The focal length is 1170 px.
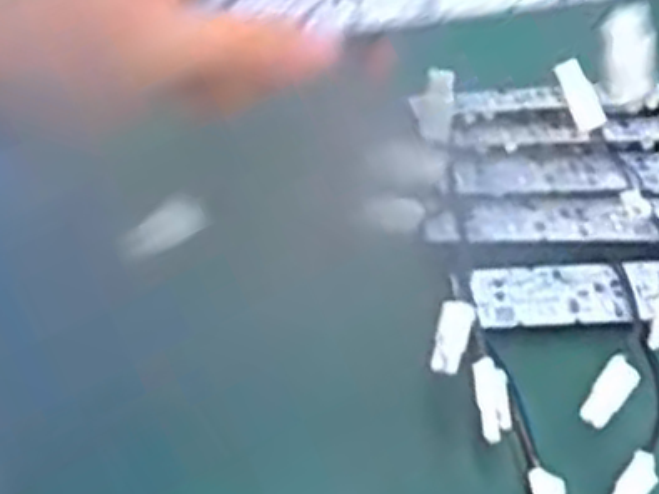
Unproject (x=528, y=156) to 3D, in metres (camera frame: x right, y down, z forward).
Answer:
(0.079, -0.036, 0.459)

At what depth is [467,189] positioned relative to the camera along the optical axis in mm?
447

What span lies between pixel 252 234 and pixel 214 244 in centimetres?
1.4

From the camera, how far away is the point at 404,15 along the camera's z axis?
347 mm

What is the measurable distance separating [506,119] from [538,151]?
0.02m

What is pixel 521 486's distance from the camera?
1.338ft

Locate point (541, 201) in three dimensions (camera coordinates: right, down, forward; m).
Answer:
(0.081, -0.018, 0.446)

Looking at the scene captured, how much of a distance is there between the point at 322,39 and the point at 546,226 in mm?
134

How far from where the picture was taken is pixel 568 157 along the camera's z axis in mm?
455

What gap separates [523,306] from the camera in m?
0.43

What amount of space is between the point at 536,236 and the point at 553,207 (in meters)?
0.01

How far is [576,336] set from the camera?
425mm

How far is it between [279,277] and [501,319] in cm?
8.2

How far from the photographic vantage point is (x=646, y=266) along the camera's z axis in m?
0.43

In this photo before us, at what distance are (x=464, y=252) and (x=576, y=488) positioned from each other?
92 millimetres

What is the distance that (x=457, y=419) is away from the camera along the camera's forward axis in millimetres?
417

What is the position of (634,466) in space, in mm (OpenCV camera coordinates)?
(104, 74, 403)

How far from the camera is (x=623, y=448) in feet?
1.33
